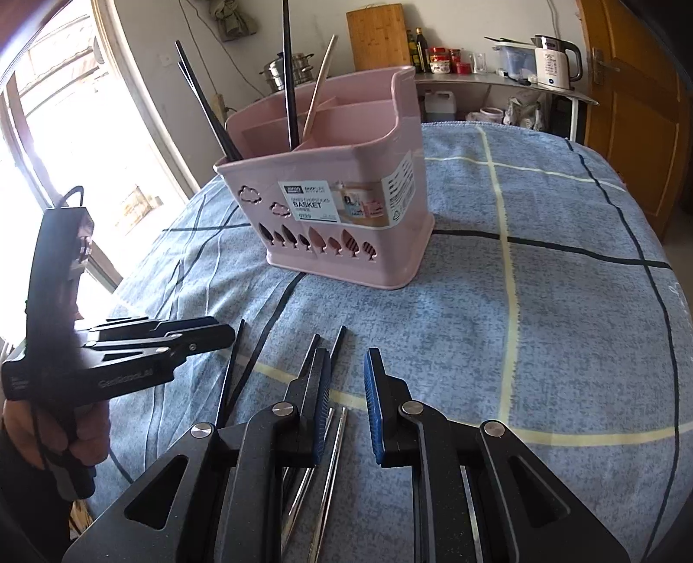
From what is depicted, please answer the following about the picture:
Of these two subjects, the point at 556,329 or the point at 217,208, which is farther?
the point at 217,208

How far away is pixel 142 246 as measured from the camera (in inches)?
89.36

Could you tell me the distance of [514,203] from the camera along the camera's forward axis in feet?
0.703

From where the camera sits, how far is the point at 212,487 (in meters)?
0.049

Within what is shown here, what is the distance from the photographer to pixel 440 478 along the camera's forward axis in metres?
0.049

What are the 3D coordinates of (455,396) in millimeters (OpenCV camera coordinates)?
(61, 58, 130)

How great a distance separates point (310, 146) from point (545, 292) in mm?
197

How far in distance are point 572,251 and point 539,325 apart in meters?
0.090

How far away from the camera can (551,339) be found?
0.422ft

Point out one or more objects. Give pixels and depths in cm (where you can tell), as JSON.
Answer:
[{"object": "kettle", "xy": [554, 62]}, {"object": "pink divided basket", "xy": [346, 242], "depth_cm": 18.4}, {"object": "steel counter", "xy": [497, 80]}, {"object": "wooden door", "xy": [640, 108]}, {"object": "blue-grey checked cloth", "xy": [541, 303], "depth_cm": 14.6}]

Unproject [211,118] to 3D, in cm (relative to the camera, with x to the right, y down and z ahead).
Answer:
(-11.0, -14.2, 16.5)

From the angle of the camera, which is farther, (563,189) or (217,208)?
(217,208)

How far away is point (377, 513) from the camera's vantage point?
101 millimetres

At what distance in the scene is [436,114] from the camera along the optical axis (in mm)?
1086

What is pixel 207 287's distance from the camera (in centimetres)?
24.7

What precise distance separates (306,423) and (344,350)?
9.7 centimetres

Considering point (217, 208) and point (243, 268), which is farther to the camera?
point (217, 208)

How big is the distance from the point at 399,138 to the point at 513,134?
0.346 metres
